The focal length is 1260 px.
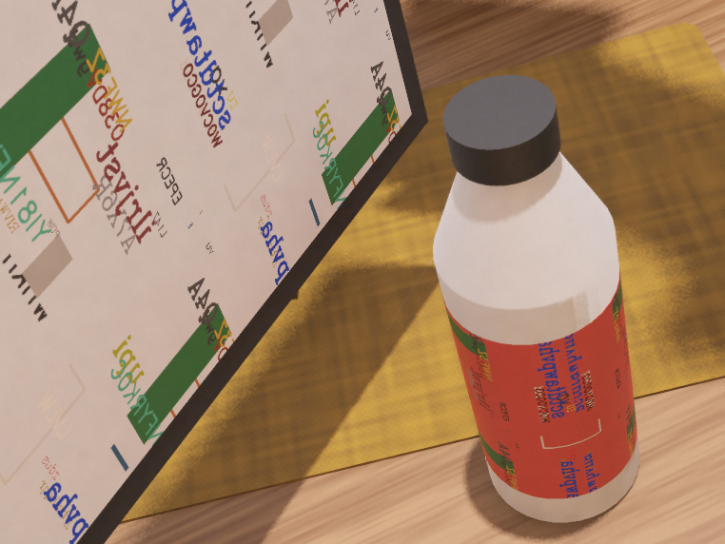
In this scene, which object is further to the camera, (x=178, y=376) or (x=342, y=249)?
(x=342, y=249)

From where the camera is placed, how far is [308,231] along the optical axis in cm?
41.1

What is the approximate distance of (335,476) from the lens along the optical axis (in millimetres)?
465

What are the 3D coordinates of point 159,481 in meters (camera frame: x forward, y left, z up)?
(0.479, 0.077, -0.080)

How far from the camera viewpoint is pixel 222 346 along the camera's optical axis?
387 mm

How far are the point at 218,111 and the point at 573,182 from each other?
0.333ft

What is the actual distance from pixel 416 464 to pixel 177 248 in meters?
0.15

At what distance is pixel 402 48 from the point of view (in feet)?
1.42

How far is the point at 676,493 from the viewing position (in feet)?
1.41

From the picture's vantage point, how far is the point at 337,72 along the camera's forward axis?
1.316 feet

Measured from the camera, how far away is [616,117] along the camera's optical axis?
1.842 ft

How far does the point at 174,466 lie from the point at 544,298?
0.19 meters

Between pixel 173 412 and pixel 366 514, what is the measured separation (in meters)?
0.10

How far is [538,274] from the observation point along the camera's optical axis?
345 millimetres

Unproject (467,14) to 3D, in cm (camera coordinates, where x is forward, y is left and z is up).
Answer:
(64.1, -5.4, 13.1)

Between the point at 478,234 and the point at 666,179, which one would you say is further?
the point at 666,179
